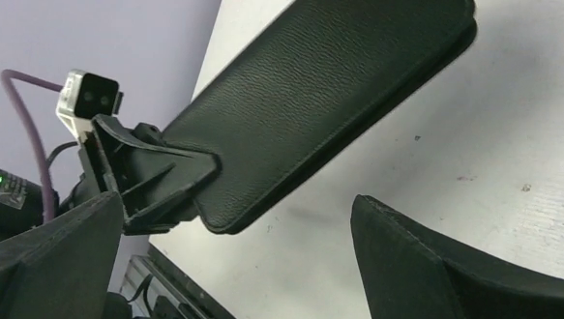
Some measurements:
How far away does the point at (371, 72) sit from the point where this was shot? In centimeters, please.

Estimated at 25.8 centimeters.

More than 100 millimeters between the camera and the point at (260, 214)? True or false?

True

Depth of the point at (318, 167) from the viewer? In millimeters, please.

277 millimeters.

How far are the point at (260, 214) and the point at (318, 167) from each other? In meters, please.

They're about 0.051 meters apart.

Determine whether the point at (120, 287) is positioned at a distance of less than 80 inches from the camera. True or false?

True

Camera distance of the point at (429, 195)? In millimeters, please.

It's roughly 326 millimeters from the lens.

